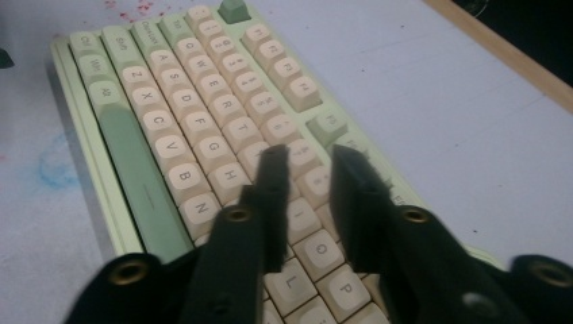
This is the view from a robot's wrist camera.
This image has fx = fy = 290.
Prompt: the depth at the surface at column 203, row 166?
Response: about 14.8 centimetres

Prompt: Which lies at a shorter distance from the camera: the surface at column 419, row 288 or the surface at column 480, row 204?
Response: the surface at column 419, row 288

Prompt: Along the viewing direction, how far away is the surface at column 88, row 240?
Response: about 14.3 centimetres

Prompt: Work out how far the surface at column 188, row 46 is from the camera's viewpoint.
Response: about 18.9 centimetres

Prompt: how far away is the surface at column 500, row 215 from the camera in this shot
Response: about 19.9 centimetres

